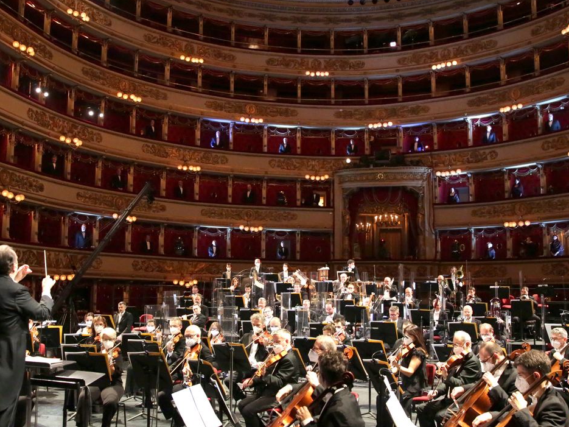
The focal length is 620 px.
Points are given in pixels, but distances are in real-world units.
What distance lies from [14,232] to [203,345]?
15819mm

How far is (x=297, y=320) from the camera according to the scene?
16.2 metres

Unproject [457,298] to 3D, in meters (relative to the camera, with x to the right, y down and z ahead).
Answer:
(6.23, 3.05, 22.63)

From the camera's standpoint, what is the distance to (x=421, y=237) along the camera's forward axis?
30724 mm

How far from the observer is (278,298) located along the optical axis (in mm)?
19292

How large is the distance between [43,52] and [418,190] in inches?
714

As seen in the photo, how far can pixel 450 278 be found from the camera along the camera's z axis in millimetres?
26132

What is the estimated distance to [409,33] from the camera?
109 ft

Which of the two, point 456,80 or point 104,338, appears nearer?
point 104,338

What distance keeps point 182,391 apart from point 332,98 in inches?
1144

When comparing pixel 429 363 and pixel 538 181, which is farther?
pixel 538 181

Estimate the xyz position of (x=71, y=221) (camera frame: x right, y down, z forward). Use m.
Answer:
(-9.22, 0.34, 26.72)

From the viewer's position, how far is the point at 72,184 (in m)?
25.9

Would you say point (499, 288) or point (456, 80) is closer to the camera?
point (499, 288)

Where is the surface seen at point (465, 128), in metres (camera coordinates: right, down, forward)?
(9.23, -4.36, 32.03)

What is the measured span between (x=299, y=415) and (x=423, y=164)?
1056 inches

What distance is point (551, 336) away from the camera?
30.9 feet

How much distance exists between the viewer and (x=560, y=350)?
8742 millimetres

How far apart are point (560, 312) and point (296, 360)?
12496mm

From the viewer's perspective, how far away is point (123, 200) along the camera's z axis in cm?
2807

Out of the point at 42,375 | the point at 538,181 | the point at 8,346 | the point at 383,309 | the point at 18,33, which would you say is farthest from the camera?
the point at 538,181

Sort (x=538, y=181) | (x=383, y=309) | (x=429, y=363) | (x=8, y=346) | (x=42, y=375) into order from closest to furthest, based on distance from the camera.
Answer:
(x=8, y=346)
(x=42, y=375)
(x=429, y=363)
(x=383, y=309)
(x=538, y=181)

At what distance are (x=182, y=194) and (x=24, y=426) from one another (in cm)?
2205
